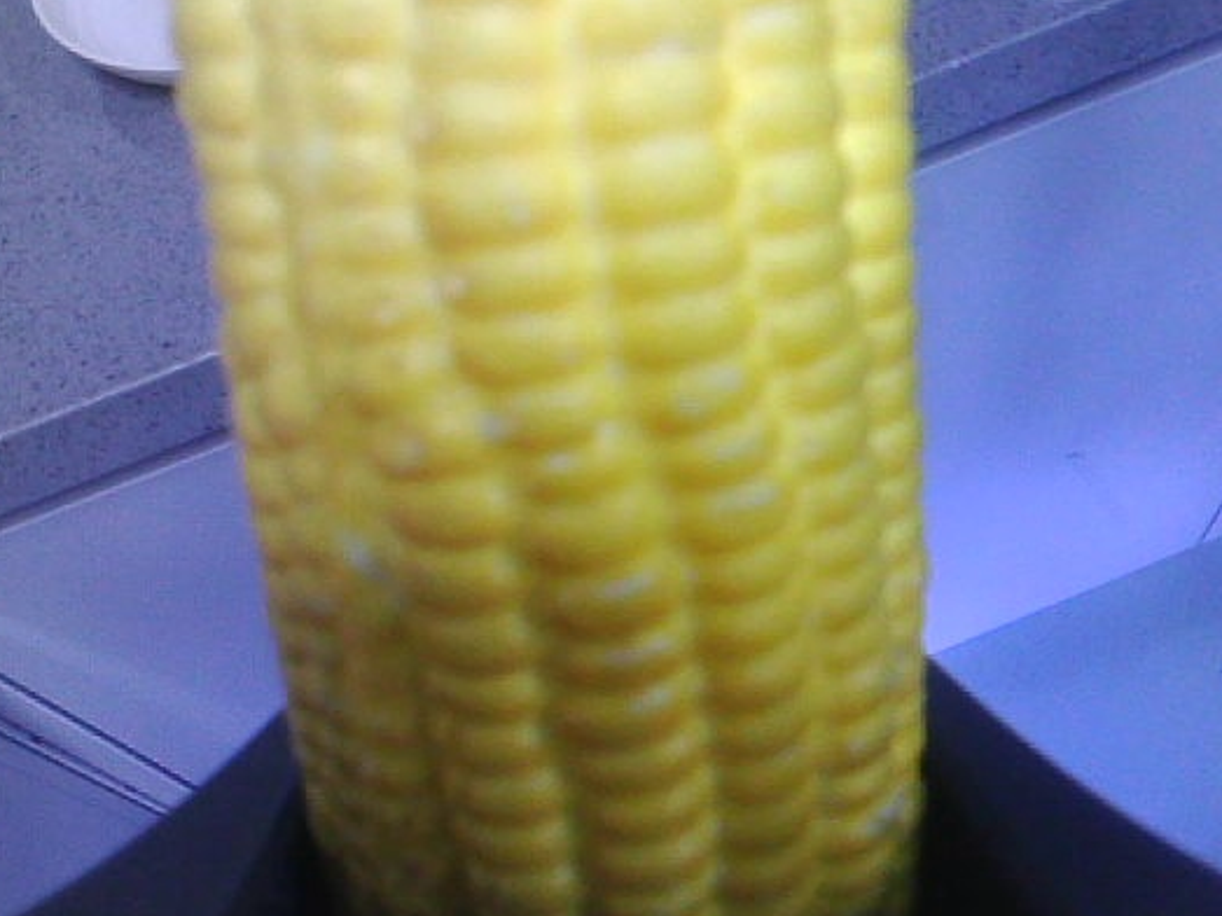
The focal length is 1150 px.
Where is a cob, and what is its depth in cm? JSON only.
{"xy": [557, 169], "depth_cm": 6.3}
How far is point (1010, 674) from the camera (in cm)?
116.3
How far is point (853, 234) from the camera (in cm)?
7.3
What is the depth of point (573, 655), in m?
0.070
